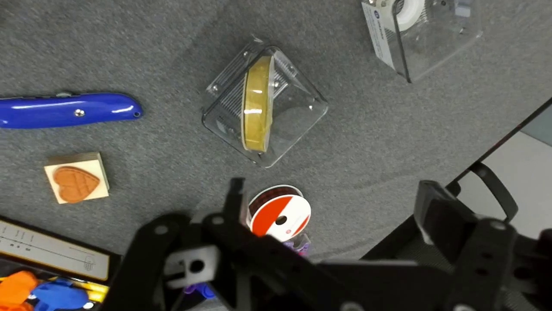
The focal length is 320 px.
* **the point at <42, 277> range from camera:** 356 millimeters.
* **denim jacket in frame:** False.
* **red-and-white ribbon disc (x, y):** <283, 218>
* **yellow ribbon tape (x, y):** <258, 103>
